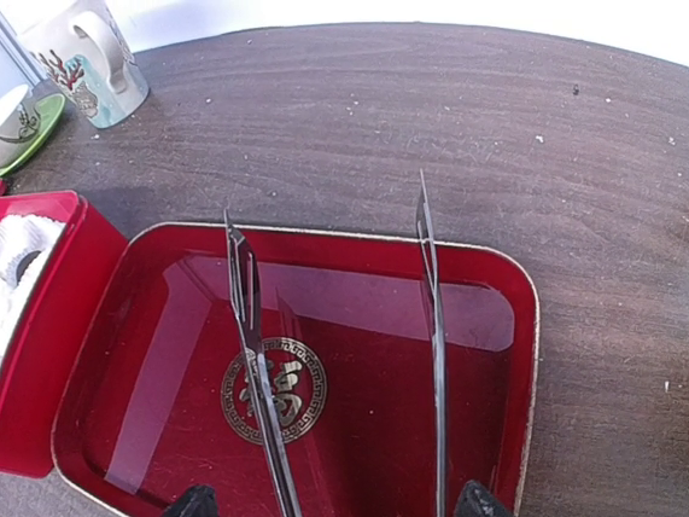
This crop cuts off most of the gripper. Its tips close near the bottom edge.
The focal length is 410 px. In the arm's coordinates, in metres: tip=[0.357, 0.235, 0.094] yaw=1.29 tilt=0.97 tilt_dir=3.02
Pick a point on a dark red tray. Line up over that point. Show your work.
Dark red tray: at (515, 362)
Spot straight below the gripper: (374, 505)
Gap right in the picture: about 0.070 m
Gap up in the picture: about 0.058 m
Picture right, in the arm's axes = (cos(yaw), sin(yaw)) = (cos(1.29), sin(1.29)) = (0.277, 0.961)
Picture up, in the arm's axes = (-sin(yaw), cos(yaw)) = (-0.961, 0.277)
Move = gap right * picture right + gap up * picture up = 0.070 * (0.277, 0.961) + 0.058 * (-0.961, 0.277) = (-0.036, 0.083) m
Goal = tip + move = (0.357, 0.235) + (-0.036, 0.083) = (0.321, 0.318) m
Length of the move = sqrt((-0.036)^2 + 0.083^2) = 0.090 m
Lined up before moving (within 0.02 m)? 0.090 >= 0.02, so no
